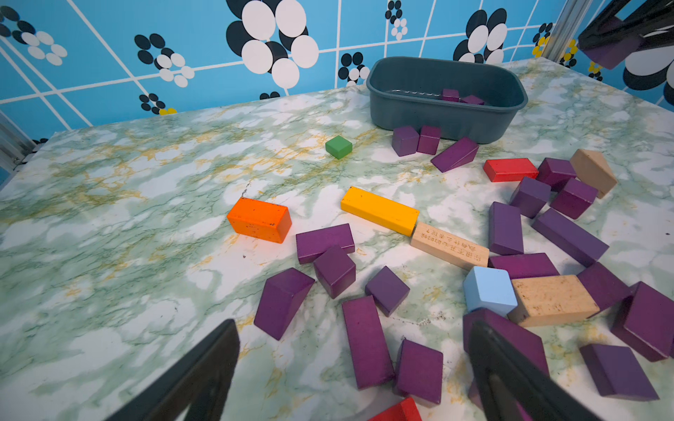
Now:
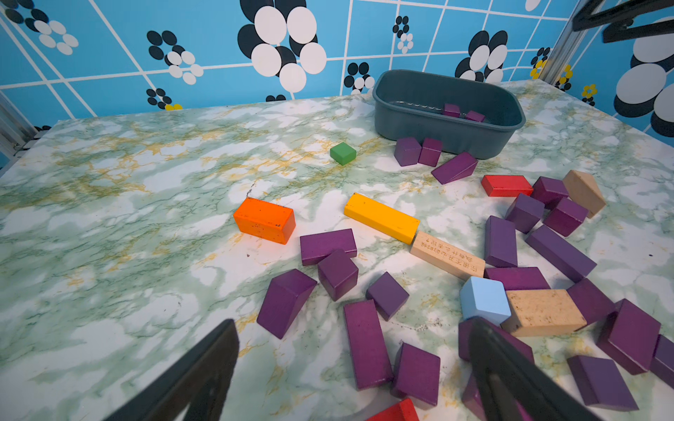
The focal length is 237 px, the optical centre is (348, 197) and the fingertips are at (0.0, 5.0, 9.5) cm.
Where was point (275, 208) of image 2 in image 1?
[269, 207]
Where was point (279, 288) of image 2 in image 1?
[274, 289]
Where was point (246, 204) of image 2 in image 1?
[239, 204]
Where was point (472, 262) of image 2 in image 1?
[475, 251]
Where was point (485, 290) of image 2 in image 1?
[489, 280]
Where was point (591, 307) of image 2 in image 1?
[604, 292]
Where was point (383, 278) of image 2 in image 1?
[382, 273]
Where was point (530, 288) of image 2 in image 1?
[537, 275]
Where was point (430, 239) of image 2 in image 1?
[430, 230]
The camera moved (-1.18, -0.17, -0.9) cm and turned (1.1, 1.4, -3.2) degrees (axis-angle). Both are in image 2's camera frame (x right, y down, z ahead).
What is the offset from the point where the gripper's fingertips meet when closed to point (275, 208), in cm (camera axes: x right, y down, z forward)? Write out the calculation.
In image 1: (269, 207)
Lens distortion: small
Corrected for the turn = (269, 207) rotated by (-1.1, -1.4, 3.2) degrees = (262, 207)
Disparity in x = 262 - 275 = -13 px
Pixels from centre = 262 - 348 = -86 px
Depth = (focal length · move right - pixels from centre · move ahead) / disparity = (237 · (-1.18) - (-86) · (-0.9)) / (-13) = (-279.66 - 77.4) / (-13) = -357.06 / (-13) = 27.5 cm
Right of the camera = (x - centre x) · depth / focal length = (275 - 348) · 27.5 / 237 = -8.5 cm
Down from the camera = (y - centre y) · depth / focal length = (208 - 197) · 27.5 / 237 = 1.3 cm
From the fingertips = (right, down, depth) - fingertips = (-8.5, 1.3, 27.5) - (0.0, 5.0, 9.5) = (-8.5, -3.7, 18.0) cm
Would closing now pinch that exact spot? no
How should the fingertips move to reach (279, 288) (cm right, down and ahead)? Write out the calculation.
In image 1: (274, 289)
Lens distortion: small
Corrected for the turn = (274, 289) rotated by (-1.1, -1.4, 3.2) degrees = (262, 291)
Disparity in x = 262 - 279 = -17 px
Pixels from centre = 262 - 348 = -86 px
Depth = (focal length · move right - pixels from centre · move ahead) / disparity = (237 · (-1.18) - (-86) · (-0.9)) / (-17) = (-279.66 - 77.4) / (-17) = -357.06 / (-17) = 21.0 cm
Right of the camera ≈ -6.1 cm
Down from the camera ≈ 7.6 cm
From the fingertips = (right, down, depth) - fingertips = (-6.1, 7.6, 21.0) - (0.0, 5.0, 9.5) = (-6.1, 2.6, 11.5) cm
Would closing now pinch that exact spot? no
